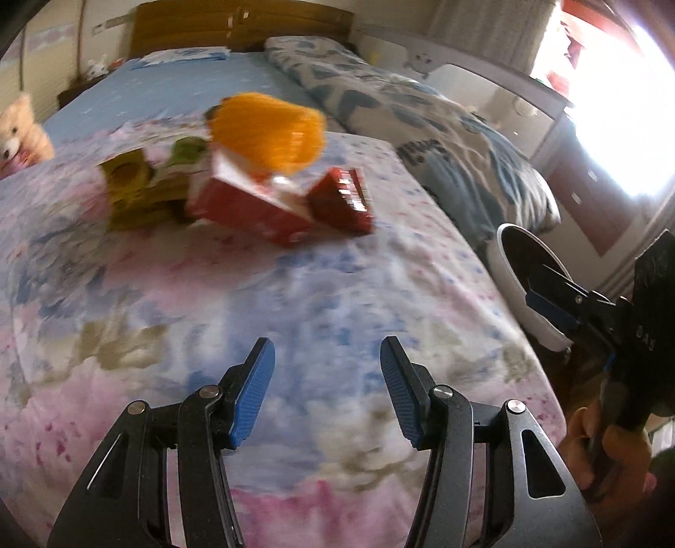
From where the camera sits, does the yellow-green box at <135, 190> lie nearer than the white bin at <506, 261>? Yes or no?
yes
Check which of the red carton at <248, 202> and pixel <479, 323> is farther from the camera.
pixel <479, 323>
Estimate the true distance between the yellow-green box at <135, 190> and pixel <479, 323>. I need it in millimetres. A rough figure will do.
303 millimetres
i need the depth for pixel <282, 299>
I need it in millimetres. A rough figure will do.
169 millimetres
What's the distance from my viewpoint to pixel <375, 412>? I need it in millimetres. A rough figure will do.
136 millimetres
Find the depth of the orange ribbed cup at <269, 131>. I need it in millimetres. A rough figure will do.
145 millimetres
what is distance of the red wrapper at <343, 200> to the camera
I need it in millimetres. A rough figure will do.
192 millimetres
How far from the camera would you say pixel <358, 166> is? I need it in millimetres. A rough figure will do.
307 millimetres
